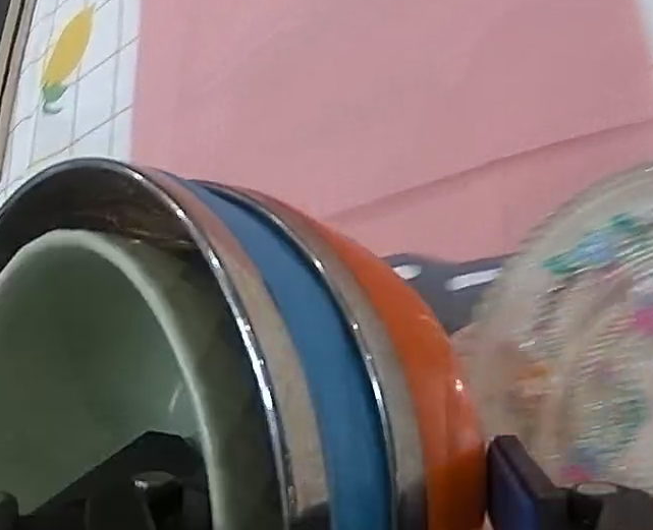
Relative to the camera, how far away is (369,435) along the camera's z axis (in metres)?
0.11

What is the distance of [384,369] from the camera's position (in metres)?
0.11

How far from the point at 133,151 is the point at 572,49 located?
26.4 centimetres

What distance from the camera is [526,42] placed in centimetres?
27.0

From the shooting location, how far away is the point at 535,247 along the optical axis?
9.01 inches

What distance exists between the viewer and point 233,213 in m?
0.12

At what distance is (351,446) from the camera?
4.13 inches

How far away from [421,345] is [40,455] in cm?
9.0

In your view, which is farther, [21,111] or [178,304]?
[21,111]

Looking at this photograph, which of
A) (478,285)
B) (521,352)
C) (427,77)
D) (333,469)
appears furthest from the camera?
(427,77)

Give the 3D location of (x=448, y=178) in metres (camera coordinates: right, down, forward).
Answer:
(0.046, -0.033, 0.283)

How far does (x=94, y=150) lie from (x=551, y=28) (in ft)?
0.99

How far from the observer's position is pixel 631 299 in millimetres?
211

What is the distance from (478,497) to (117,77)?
40.2cm

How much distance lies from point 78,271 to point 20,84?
0.49 metres

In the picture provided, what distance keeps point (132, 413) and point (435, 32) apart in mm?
207

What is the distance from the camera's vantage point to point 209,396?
0.10m

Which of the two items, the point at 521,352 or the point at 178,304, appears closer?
the point at 178,304

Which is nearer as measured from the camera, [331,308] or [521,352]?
[331,308]

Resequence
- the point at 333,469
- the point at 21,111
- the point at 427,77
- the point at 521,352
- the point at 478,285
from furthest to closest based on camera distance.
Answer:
the point at 21,111 > the point at 427,77 > the point at 478,285 > the point at 521,352 > the point at 333,469

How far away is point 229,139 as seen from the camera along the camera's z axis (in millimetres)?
372

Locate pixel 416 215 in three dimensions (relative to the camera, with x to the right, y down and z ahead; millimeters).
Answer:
(34, -19, 290)

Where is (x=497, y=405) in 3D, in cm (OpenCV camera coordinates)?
(5.3, 4.4, 23.1)
